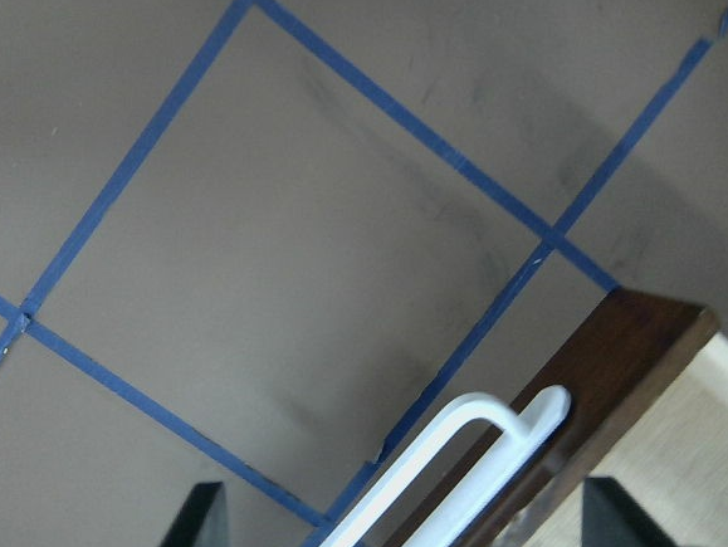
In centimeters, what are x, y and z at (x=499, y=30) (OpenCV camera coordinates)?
(8.3, -14.9, 36.0)

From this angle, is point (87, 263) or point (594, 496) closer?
point (594, 496)

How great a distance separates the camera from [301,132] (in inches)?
14.10

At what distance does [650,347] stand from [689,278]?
0.209m

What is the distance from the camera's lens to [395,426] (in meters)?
0.395

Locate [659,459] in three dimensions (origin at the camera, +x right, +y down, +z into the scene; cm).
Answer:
(14.5, 9.2, 28.8)

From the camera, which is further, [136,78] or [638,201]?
[638,201]

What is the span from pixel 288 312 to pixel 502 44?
0.214 metres

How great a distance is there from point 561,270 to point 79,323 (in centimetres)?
31.2

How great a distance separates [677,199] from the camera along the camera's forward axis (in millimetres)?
389

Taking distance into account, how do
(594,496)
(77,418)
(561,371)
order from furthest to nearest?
(77,418), (561,371), (594,496)

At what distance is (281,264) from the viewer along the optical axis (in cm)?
37.0

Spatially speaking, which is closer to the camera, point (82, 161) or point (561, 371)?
point (561, 371)

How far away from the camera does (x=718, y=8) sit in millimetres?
372

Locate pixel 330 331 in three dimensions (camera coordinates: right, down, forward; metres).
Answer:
(-0.022, 0.038, 0.380)

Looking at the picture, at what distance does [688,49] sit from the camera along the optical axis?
374 mm

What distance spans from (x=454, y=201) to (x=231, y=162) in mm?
141

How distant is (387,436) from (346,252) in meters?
0.129

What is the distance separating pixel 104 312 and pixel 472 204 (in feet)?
0.794

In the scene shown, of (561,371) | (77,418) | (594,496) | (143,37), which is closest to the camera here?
(594,496)

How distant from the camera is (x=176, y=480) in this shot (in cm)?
38.5

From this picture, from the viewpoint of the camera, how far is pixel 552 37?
14.34 inches

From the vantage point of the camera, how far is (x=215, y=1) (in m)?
0.342
